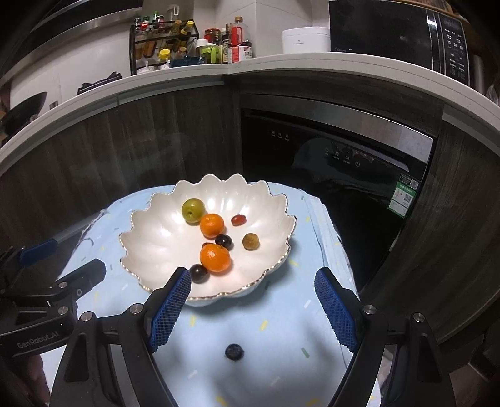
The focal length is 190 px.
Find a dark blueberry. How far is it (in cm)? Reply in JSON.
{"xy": [198, 271], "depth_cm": 25.9}
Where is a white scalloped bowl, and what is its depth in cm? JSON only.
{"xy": [160, 243], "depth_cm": 32.6}
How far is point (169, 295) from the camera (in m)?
0.082
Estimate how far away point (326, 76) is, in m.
0.315
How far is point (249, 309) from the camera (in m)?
0.240
